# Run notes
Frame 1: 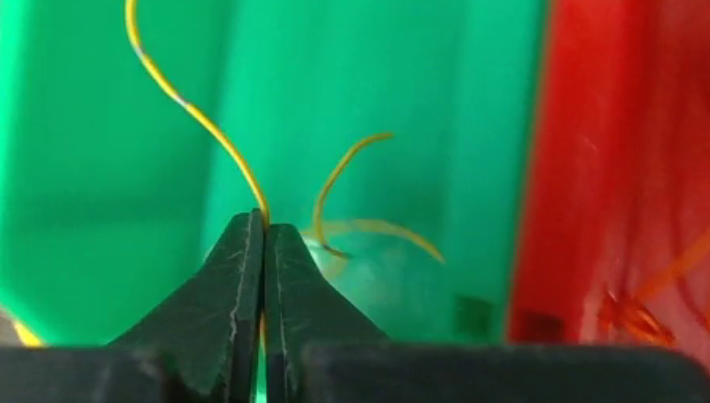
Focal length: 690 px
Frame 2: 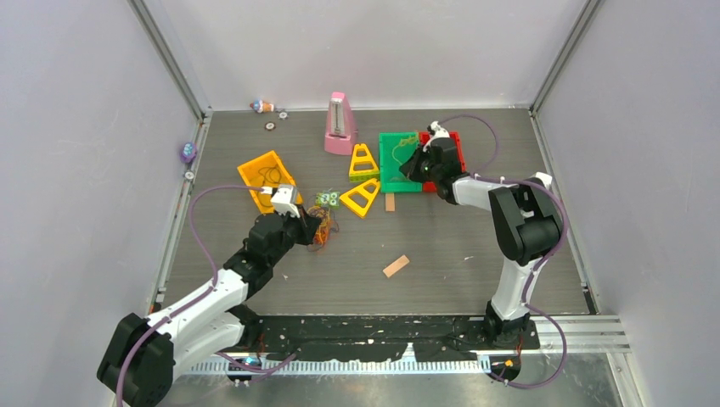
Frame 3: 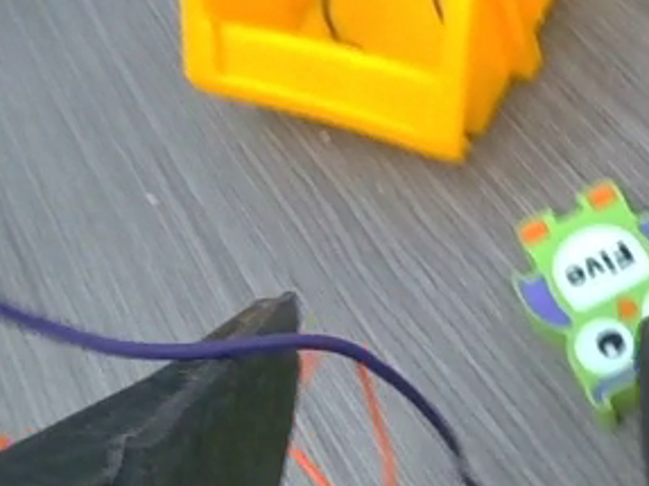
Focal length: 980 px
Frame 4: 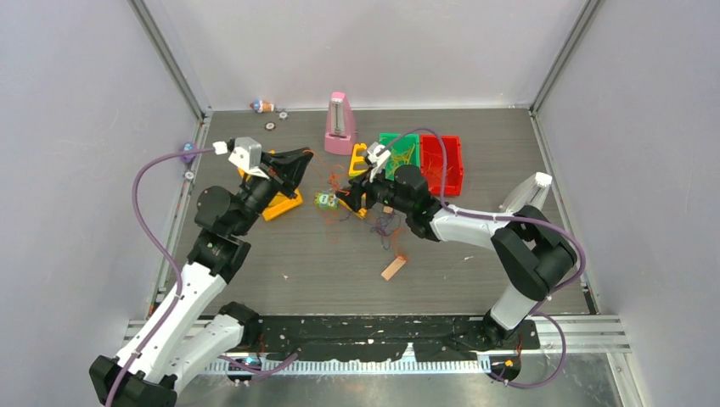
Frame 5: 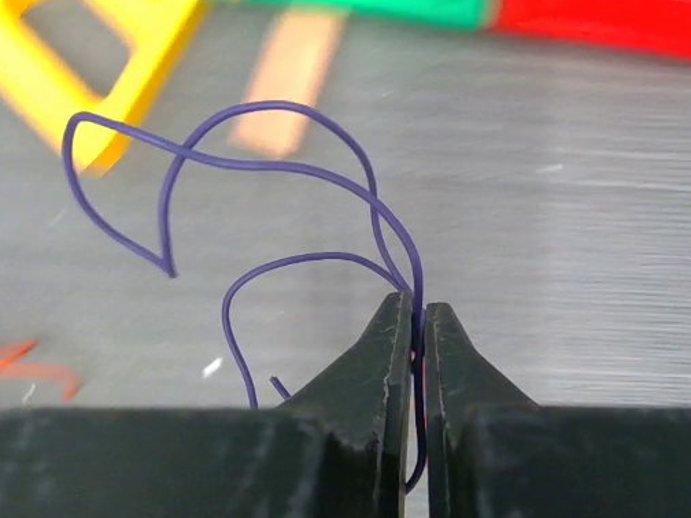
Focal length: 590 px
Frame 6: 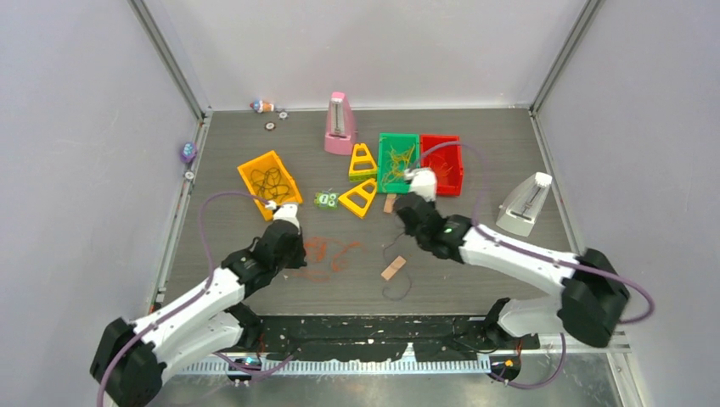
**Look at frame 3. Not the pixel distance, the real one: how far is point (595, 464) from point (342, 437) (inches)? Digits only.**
3.2

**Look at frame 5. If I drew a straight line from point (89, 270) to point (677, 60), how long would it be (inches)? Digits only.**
11.2

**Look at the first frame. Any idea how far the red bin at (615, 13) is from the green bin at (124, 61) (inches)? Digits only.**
4.8

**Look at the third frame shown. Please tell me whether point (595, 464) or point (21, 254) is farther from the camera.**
point (21, 254)

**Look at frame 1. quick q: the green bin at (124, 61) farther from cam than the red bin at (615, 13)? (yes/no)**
Yes.

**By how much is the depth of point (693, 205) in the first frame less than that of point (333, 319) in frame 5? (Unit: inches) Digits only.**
4.2

